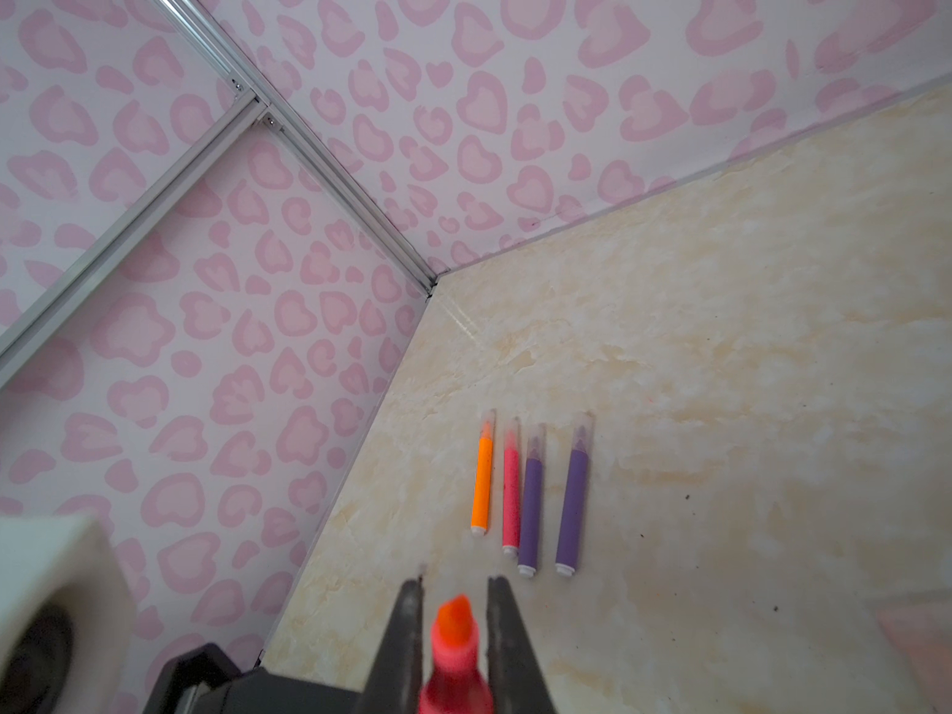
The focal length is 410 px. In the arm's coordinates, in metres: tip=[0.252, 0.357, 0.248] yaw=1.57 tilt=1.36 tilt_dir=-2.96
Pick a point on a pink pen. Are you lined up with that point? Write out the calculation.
Pink pen: at (454, 669)
Where the gripper would land if lowered straight down: (445, 605)
Offset right in the picture ≈ 0.015 m
Offset up in the picture ≈ -0.017 m
Picture right, in the arm's axes = (cos(yaw), sin(yaw)) = (cos(1.57), sin(1.57)) = (0.001, 1.000)
Picture up, in the arm's axes = (-sin(yaw), cos(yaw)) = (-1.000, 0.001)
Move = offset right * picture right + offset up * picture up = 0.015 * (0.001, 1.000) + (-0.017) * (-1.000, 0.001) = (0.017, 0.015) m
Target = tip + move = (0.252, 0.357) + (0.017, 0.015) = (0.269, 0.372) m
Distance to move = sqrt(0.017^2 + 0.015^2) = 0.023 m
Lined up (within 0.02 m)? 0.023 >= 0.02, so no
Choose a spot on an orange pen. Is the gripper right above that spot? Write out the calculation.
Orange pen: at (481, 477)
Where the gripper would land if lowered straight down: (445, 605)
Offset right in the picture ≈ -0.142 m, ignoring height (the point only appears right of the landing spot because of the viewpoint)
Offset up in the picture ≈ 0.210 m
Picture right, in the arm's axes = (cos(yaw), sin(yaw)) = (cos(1.57), sin(1.57)) = (0.001, 1.000)
Picture up, in the arm's axes = (-sin(yaw), cos(yaw)) = (-1.000, 0.001)
Move = offset right * picture right + offset up * picture up = -0.142 * (0.001, 1.000) + 0.210 * (-1.000, 0.001) = (-0.210, -0.142) m
Target = tip + move = (0.252, 0.357) + (-0.210, -0.142) = (0.042, 0.215) m
Distance to move = sqrt((-0.210)^2 + (-0.142)^2) = 0.254 m
Lined up (within 0.02 m)? 0.254 >= 0.02, so no
